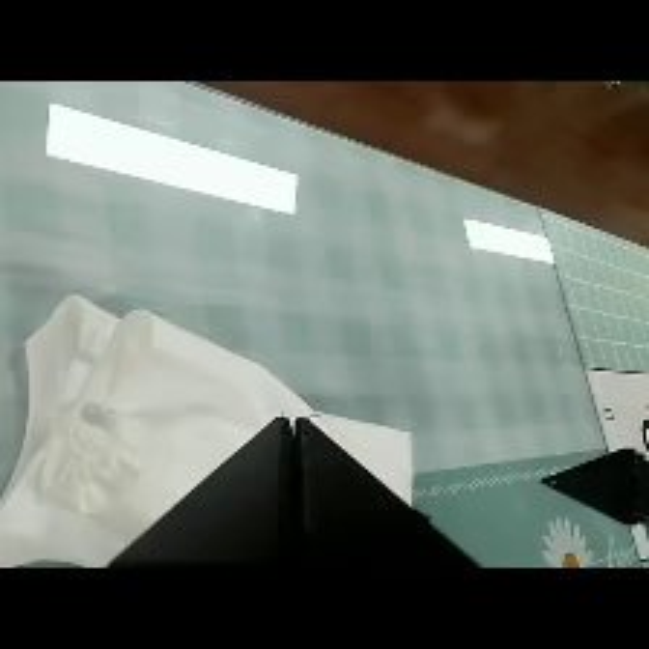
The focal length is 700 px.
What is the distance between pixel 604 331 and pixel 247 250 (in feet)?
2.246

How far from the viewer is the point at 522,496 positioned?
77.8 cm

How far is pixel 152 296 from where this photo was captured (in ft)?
1.738

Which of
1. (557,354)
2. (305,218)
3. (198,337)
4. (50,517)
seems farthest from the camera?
(557,354)

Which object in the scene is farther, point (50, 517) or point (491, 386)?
point (491, 386)

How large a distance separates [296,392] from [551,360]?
1.529ft

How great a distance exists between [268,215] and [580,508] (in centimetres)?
53.7

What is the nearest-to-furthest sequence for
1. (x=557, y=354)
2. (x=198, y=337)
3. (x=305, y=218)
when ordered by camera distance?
(x=198, y=337), (x=305, y=218), (x=557, y=354)

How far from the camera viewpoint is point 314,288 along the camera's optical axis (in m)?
0.654

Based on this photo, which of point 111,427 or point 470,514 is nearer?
point 111,427

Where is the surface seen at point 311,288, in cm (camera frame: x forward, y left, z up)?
(65.2, -0.9, 4.4)

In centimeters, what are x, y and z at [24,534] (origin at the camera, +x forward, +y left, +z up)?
(41.5, 16.5, -11.9)

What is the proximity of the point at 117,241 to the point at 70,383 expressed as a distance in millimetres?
120

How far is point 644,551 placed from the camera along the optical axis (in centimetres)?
92.4

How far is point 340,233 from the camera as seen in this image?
2.319ft

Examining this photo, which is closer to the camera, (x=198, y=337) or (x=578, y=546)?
(x=198, y=337)

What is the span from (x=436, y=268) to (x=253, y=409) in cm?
34.0

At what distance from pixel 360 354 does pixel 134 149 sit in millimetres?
277

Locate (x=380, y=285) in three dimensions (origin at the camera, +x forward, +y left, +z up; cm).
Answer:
(72.4, -8.2, 5.2)

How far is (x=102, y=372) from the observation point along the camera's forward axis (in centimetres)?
48.3

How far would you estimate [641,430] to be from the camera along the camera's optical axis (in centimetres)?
103.8

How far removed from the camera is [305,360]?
24.30 inches

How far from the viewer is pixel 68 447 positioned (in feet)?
1.474
